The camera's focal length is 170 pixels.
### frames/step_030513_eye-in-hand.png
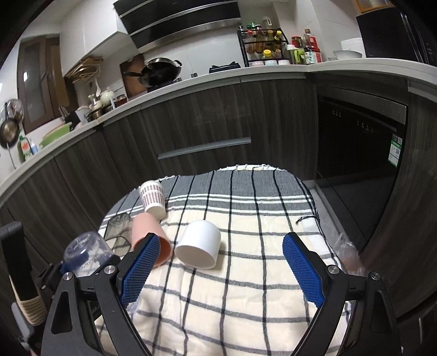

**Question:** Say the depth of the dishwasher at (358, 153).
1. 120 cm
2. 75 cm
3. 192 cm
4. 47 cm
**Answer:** 4. 47 cm

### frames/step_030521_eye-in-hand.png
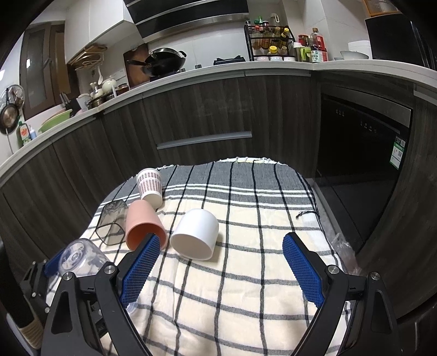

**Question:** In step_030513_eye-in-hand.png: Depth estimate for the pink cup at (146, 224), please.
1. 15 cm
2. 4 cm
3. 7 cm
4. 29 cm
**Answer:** 4. 29 cm

